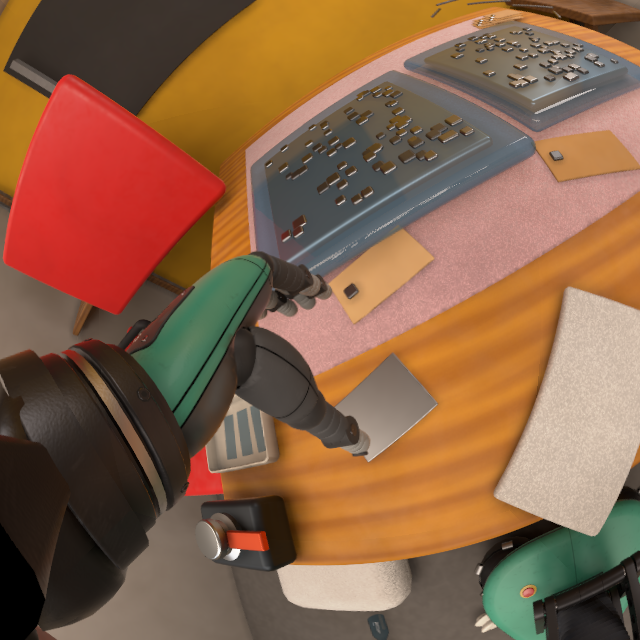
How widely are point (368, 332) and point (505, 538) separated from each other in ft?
2.92

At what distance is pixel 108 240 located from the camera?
0.69m

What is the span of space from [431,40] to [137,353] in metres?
1.06

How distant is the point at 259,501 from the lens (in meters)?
0.28

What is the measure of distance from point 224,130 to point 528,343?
1.51 metres

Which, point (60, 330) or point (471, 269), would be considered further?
point (60, 330)

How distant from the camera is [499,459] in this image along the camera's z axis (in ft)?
0.68

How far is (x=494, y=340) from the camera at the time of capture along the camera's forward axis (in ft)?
0.82

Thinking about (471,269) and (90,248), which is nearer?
(471,269)

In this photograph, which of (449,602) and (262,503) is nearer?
(262,503)

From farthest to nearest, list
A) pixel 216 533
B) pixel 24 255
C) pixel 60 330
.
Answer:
pixel 60 330, pixel 24 255, pixel 216 533

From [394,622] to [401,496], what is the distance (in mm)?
1127

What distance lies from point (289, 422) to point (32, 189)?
0.96 meters

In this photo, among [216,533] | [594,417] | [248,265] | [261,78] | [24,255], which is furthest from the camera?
[261,78]

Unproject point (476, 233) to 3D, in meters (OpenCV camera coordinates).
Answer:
(0.188, -0.104, 0.292)

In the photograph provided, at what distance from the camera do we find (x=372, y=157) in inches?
15.06

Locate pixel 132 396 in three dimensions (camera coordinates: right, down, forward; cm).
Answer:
(-4.5, 1.8, 5.5)

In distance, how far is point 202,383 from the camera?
0.08 metres

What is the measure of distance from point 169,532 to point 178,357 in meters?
1.60

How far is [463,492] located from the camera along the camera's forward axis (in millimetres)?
213

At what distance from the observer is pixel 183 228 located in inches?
29.57

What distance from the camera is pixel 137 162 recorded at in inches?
20.95

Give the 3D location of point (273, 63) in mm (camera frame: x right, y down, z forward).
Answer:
(-214, -1180, 902)
